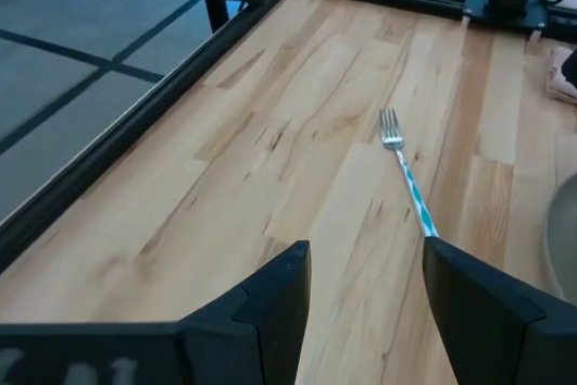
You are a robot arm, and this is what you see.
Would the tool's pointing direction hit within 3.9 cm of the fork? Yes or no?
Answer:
no
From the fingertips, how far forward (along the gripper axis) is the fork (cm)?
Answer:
31.0 cm
